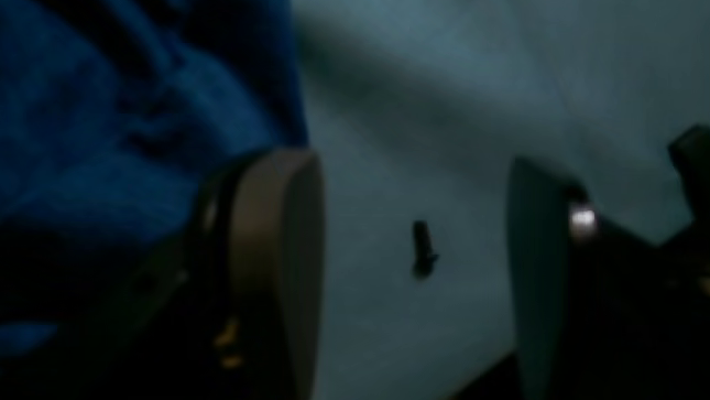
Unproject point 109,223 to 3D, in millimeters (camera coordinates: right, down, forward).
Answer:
(-70, 7, 183)

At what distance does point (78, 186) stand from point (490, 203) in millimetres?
146

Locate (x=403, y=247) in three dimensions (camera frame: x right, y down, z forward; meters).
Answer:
(0.019, 0.018, 0.226)

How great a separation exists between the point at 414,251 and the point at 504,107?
2.83 inches

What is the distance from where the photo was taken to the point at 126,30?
195 millimetres

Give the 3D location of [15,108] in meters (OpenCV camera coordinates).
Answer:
(-0.096, -0.026, 0.184)

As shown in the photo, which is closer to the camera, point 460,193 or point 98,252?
point 98,252

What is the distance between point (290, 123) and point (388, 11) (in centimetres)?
5.9

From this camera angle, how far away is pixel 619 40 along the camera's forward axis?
0.891 feet

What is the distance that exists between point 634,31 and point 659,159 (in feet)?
0.20

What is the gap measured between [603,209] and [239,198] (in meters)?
0.22

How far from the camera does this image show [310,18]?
21.9 centimetres

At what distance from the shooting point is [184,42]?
0.672ft

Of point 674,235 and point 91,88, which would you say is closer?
point 91,88

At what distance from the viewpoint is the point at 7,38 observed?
0.18m

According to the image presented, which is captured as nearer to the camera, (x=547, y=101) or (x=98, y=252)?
(x=98, y=252)

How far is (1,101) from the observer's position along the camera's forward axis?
0.18 m

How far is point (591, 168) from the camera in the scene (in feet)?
0.85

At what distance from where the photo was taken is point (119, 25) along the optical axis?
194mm

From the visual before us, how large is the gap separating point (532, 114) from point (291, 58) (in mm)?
104

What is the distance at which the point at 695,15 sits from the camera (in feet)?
0.95
